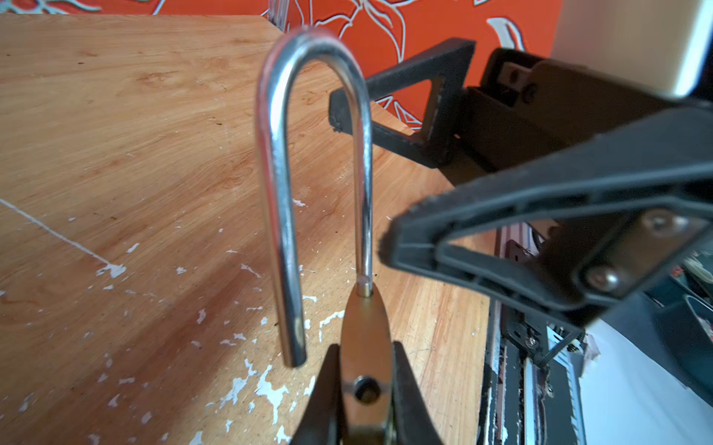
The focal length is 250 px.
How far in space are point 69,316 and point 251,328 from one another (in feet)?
0.400

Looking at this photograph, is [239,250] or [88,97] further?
[88,97]

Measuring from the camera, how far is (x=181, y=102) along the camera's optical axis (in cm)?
34.1

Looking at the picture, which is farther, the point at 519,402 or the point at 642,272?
the point at 519,402

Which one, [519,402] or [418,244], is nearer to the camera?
[418,244]

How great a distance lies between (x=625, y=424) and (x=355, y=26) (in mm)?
828

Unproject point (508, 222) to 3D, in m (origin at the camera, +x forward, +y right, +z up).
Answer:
(0.061, 0.036, -0.002)

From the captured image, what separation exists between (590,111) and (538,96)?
0.067ft

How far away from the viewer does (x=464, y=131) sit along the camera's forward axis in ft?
0.485

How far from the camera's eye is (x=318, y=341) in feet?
0.771

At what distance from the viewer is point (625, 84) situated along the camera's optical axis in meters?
0.076

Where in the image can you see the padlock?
(364, 335)

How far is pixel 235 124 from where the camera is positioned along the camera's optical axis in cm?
35.9

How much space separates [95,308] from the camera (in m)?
0.186

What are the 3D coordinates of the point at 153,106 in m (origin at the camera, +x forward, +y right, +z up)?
(0.317, -0.267, 0.127)

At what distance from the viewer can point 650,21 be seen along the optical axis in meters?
0.082

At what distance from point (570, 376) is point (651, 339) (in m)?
0.304

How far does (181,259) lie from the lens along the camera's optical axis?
22.8cm
